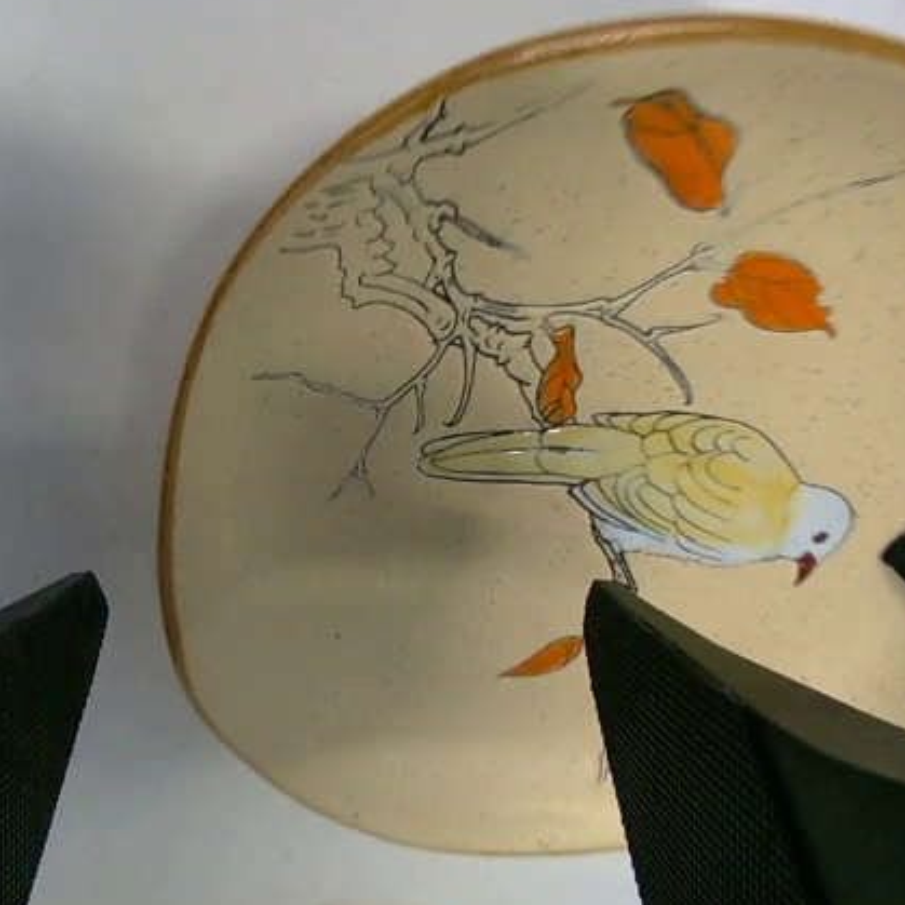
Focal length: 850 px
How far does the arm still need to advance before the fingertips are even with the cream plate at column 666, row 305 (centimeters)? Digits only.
4.4
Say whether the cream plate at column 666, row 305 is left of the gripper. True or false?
False
